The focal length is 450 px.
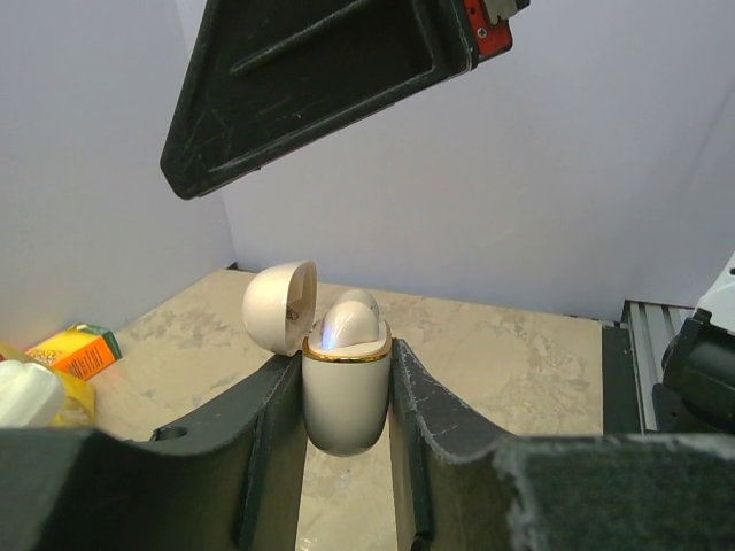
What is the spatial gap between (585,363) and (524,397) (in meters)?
0.107

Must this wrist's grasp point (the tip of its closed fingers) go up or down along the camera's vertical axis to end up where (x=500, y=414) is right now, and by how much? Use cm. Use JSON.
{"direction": "down", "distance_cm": 12.5}

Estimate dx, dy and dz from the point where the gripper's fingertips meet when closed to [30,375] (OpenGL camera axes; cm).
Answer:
(-27.4, -5.5, -21.5)

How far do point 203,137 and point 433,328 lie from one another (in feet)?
1.829

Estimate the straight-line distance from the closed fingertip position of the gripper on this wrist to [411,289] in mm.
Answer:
663

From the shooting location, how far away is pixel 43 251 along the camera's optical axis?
1.967 feet

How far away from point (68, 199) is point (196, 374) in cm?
30.9

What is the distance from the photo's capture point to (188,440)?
6.8 centimetres

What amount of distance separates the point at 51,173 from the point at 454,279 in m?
0.613

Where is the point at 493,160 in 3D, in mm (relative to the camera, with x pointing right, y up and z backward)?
(172, 173, -650)

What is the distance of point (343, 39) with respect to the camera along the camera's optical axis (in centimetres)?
11.4

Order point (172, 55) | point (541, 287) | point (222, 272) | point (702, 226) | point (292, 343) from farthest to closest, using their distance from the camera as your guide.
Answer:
1. point (222, 272)
2. point (172, 55)
3. point (541, 287)
4. point (702, 226)
5. point (292, 343)

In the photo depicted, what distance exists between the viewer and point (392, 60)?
11.5 centimetres

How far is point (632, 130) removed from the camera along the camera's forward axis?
0.563m

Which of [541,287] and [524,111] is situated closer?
[524,111]

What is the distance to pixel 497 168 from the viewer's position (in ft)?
2.138

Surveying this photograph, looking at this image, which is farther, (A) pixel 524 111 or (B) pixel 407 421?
(A) pixel 524 111

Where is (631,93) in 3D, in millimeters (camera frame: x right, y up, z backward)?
(316, 229, -546)

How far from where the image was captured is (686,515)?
30 mm

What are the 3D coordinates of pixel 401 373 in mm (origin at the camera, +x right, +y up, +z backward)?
(7, -23, -111)

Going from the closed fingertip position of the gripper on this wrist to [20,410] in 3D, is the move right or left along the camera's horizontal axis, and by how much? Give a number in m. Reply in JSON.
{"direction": "left", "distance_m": 0.270}

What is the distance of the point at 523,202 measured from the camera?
660 mm

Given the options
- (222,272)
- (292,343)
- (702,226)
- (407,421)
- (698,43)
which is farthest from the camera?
(222,272)

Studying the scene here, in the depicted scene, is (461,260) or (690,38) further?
(461,260)

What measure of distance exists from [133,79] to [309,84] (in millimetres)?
725

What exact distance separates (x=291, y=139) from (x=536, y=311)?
61.8 centimetres

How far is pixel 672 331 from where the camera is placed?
596mm
